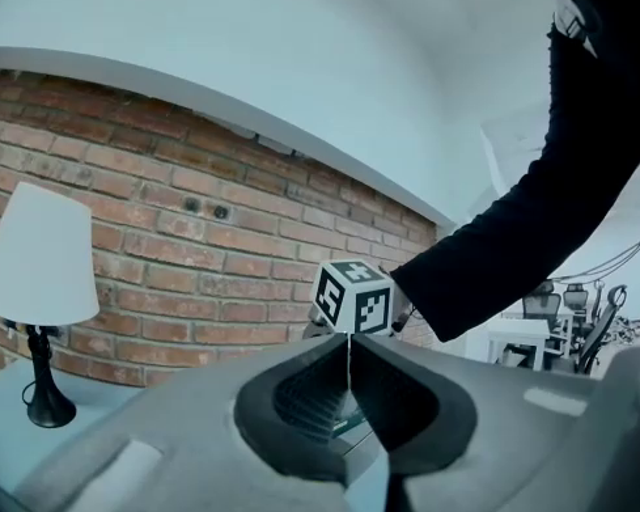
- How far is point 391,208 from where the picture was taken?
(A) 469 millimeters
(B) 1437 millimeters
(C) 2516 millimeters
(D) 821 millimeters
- (D)
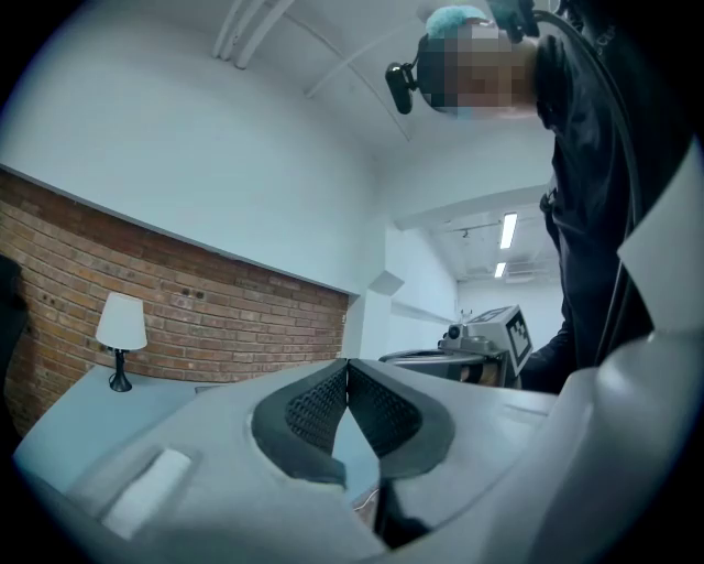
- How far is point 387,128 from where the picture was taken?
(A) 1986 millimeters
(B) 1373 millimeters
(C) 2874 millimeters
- (B)
